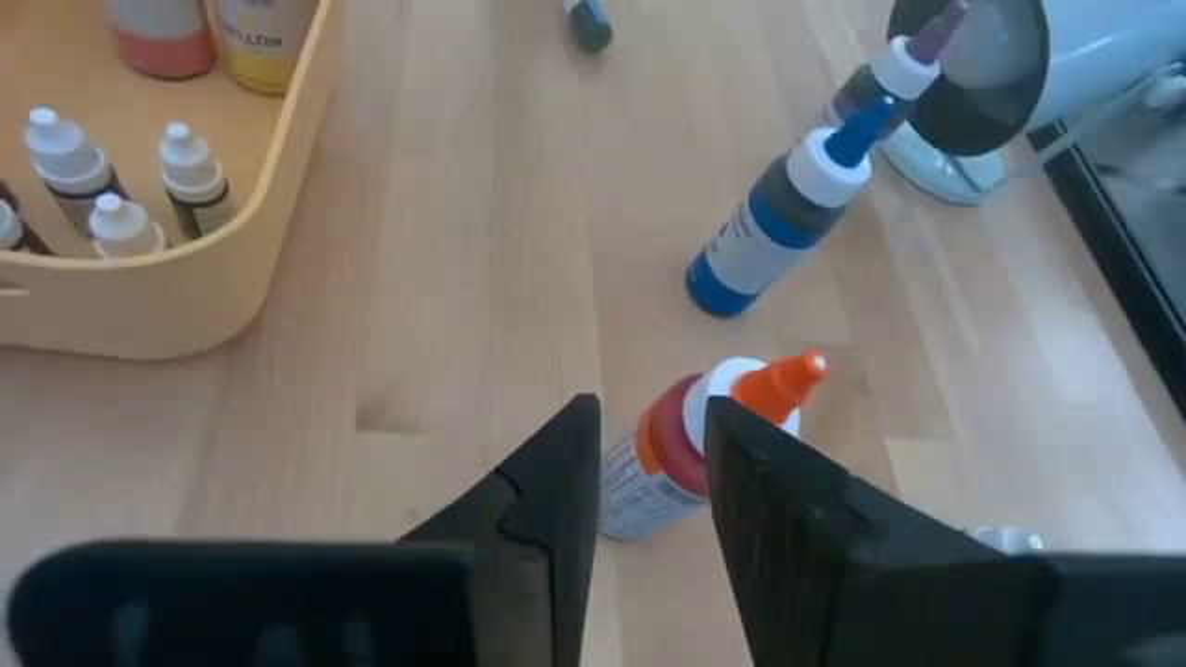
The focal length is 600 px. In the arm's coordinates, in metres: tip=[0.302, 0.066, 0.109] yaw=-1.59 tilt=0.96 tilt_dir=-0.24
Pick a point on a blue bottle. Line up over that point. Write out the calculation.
Blue bottle: pixel (788, 213)
Where the gripper would land: (526, 564)
Gap right in the picture ≈ 0.077 m
Gap up in the picture ≈ 0.115 m
Picture right, in the arm's axes = (cos(yaw), sin(yaw)) = (cos(-1.59), sin(-1.59)) = (-0.019, -1.000)
Picture up, in the arm's axes = (-sin(yaw), cos(yaw)) = (1.000, -0.019)
Move = gap right · picture right + gap up · picture up = 0.077 · (-0.019, -1.000) + 0.115 · (1.000, -0.019) = (0.114, -0.079) m
New position = tip + move = (0.302, 0.066) + (0.114, -0.079) = (0.416, -0.013) m
Distance to move = √(0.114² + (-0.079)²) = 0.139 m
Already lined up (within 0.02 m)? 0.139 ≥ 0.02, so no
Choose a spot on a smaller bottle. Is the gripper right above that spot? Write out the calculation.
Smaller bottle: pixel (191, 169)
Where the gripper would land: (526, 564)
Gap right in the picture ≈ -0.125 m
Gap up in the picture ≈ 0.104 m
Picture right, in the arm's axes = (cos(yaw), sin(yaw)) = (cos(-1.59), sin(-1.59)) = (-0.019, -1.000)
Picture up, in the arm's axes = (-sin(yaw), cos(yaw)) = (1.000, -0.019)
Move = gap right · picture right + gap up · picture up = -0.125 · (-0.019, -1.000) + 0.104 · (1.000, -0.019) = (0.106, 0.123) m
New position = tip + move = (0.302, 0.066) + (0.106, 0.123) = (0.408, 0.189) m
Distance to move = √(0.106² + 0.123²) = 0.162 m
Lined up (within 0.02 m)? 0.162 ≥ 0.02, so no
